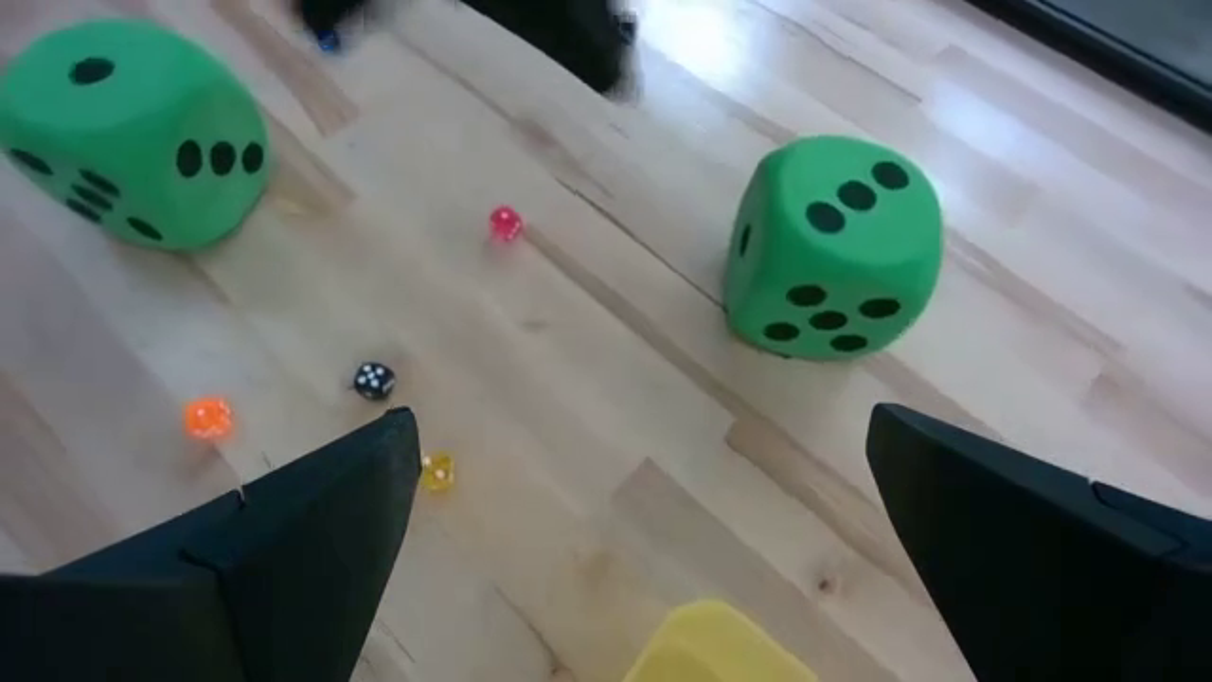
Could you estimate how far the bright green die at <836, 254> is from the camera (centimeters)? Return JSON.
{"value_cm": 25.2}
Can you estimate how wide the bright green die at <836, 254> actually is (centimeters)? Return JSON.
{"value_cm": 9.1}
